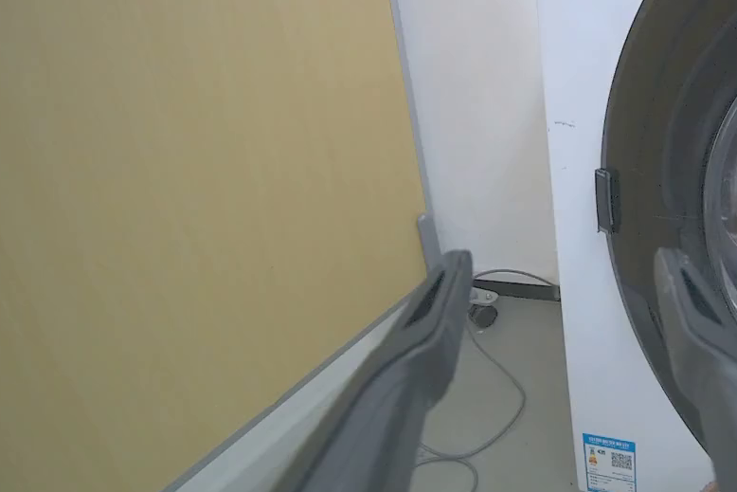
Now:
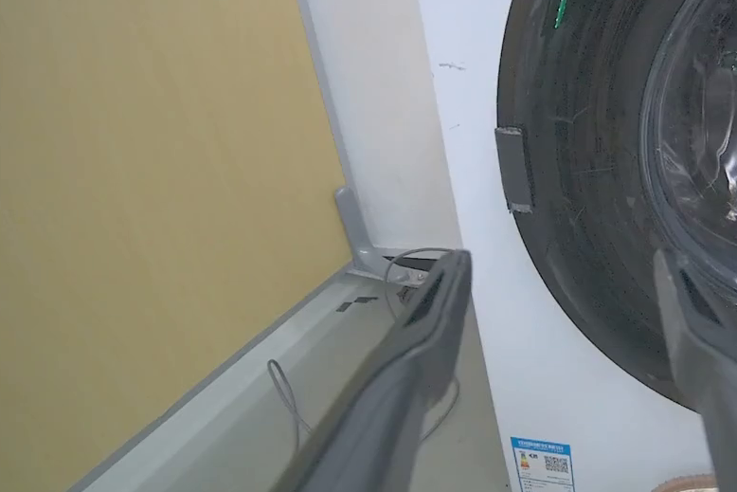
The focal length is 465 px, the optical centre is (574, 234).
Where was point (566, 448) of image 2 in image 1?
[631, 446]
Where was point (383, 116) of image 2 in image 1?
[463, 151]
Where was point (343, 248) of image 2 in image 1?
[420, 268]
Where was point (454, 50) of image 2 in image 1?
[564, 111]
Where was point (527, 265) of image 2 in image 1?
[609, 283]
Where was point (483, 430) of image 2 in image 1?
[548, 436]
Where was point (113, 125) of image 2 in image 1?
[255, 157]
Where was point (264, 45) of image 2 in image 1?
[370, 90]
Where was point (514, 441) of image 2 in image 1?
[585, 437]
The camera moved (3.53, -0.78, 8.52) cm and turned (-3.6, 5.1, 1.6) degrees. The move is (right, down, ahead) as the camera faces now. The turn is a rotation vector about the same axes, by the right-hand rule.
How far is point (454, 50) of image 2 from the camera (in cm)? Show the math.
Same point in image 1: (564, 111)
Lens distortion: small
Without the rotation = (564, 111) rotated by (3.6, -5.1, -1.6) degrees = (518, 79)
Shift in x = 518 − 454 = 64 px
Pixels from centre = 518 − 574 = -56 px
Depth = (focal length × move right − pixels from centre × move ahead) / shift = (465 × 3.53 − (-56) × 8.52) / 64 = (1641.45 − (-477.12)) / 64 = 2118.57 / 64 = 33.1 cm
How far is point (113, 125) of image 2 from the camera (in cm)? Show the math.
Same point in image 1: (255, 157)
Lens distortion: too large to triangulate
Depth by eye ≈ 58.0 cm
